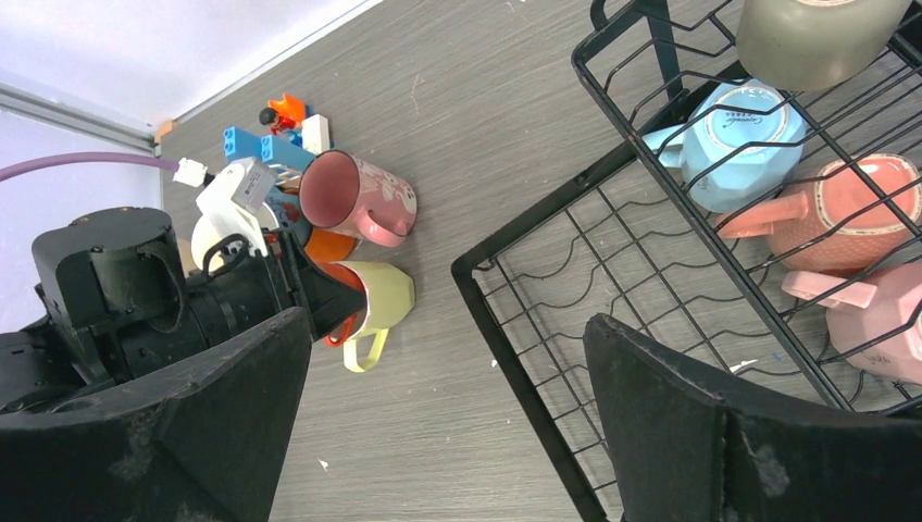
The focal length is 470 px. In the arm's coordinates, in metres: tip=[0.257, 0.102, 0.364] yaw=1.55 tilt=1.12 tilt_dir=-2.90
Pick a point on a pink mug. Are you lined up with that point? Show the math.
Pink mug: pixel (357, 198)
Spot straight below the gripper: (625, 340)
Gap right in the image ≈ -0.233 m
Gap up in the image ≈ 0.144 m
Image right, in the arm's axes = (cos(yaw), sin(yaw)) = (cos(1.55), sin(1.55)) = (0.021, 1.000)
Image up, in the arm's axes = (-sin(yaw), cos(yaw)) = (-1.000, 0.021)
Move = gap right × image right + gap up × image up = -0.233 × (0.021, 1.000) + 0.144 × (-1.000, 0.021) = (-0.149, -0.230) m
Goal = tip + move = (0.257, 0.102) + (-0.149, -0.230) = (0.108, -0.128) m
Distance to move = √((-0.149)² + (-0.230)²) = 0.274 m
Lined up (within 0.02 m)? 0.274 ≥ 0.02, so no
